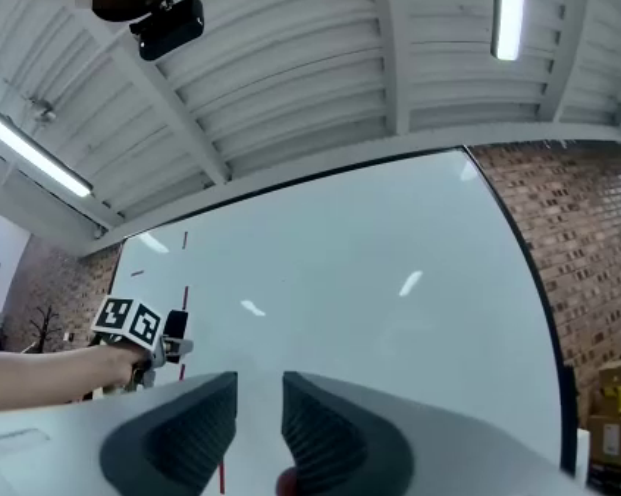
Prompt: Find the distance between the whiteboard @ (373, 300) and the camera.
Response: Maybe 0.419 m.

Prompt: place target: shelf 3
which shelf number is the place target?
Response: shelf 3

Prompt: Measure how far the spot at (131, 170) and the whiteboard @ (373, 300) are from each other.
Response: Approximately 2.327 m.

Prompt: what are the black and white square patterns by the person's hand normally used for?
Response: They're markers that let a camera track position and orientation.

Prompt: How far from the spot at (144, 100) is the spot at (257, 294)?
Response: About 1.740 m apart.

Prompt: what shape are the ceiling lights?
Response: long, thin bars

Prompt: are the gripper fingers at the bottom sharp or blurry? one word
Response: blurry

